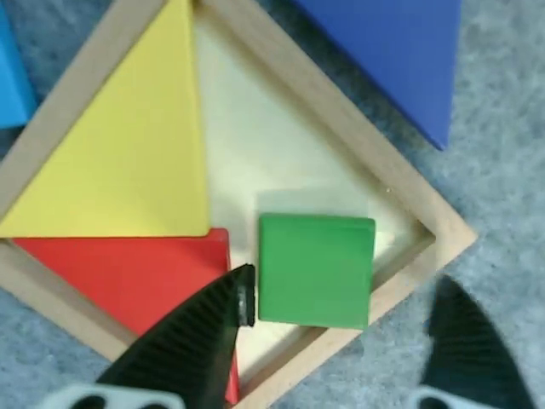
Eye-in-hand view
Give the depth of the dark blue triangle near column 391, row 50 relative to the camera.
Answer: About 4.1 in
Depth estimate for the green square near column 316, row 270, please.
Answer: About 4.7 in
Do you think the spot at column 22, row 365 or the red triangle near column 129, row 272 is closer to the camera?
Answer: The red triangle near column 129, row 272
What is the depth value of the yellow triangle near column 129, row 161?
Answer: About 4.4 in
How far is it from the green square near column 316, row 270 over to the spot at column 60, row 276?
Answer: About 3.3 in
